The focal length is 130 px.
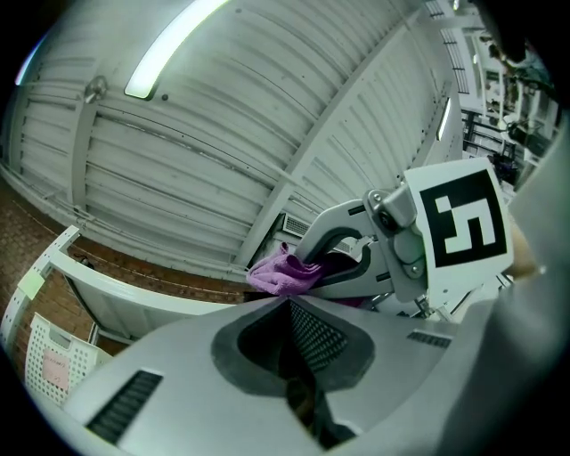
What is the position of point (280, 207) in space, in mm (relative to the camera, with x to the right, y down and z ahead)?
(-43, -188, 1170)

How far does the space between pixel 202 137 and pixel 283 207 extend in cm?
98.8

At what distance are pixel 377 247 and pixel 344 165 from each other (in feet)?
5.194

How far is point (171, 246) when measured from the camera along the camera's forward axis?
118.1 cm

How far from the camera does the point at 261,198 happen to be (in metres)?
1.287

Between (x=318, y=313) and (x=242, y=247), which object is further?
(x=242, y=247)

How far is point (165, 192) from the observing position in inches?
36.42

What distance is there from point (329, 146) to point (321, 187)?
1.449ft

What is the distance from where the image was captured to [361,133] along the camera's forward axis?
3.963ft

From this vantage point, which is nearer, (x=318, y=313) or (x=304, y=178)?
(x=318, y=313)

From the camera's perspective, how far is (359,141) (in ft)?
4.120

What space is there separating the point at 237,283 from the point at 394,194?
1.433 metres

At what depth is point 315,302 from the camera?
0.096 meters

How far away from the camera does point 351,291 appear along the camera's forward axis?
112 millimetres

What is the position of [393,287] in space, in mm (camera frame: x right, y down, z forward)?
(92, 50, 93)

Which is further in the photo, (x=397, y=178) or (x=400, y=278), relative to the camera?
(x=397, y=178)

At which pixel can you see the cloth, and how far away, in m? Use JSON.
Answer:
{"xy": [284, 273], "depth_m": 0.123}

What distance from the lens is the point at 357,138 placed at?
123.4 centimetres
